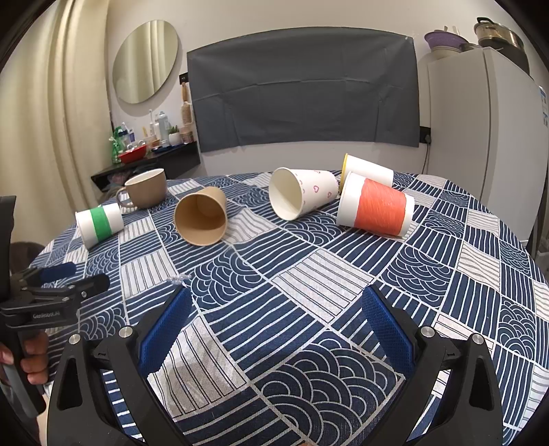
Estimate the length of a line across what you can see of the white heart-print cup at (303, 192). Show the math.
Real size ≈ 6.2 cm
Endpoints: (303, 169), (303, 215)
Apparent size = 215 - 169 = 46 px
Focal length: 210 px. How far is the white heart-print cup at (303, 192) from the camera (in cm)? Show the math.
Distance from the camera = focal length · real size / apparent size = 210 · 6.2 / 46 = 28.3 cm
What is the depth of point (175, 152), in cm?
90.2
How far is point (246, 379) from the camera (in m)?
0.117
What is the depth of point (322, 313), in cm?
16.3
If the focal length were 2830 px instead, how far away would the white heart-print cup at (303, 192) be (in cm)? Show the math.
Distance from the camera = focal length · real size / apparent size = 2830 · 6.2 / 46 = 381.4 cm
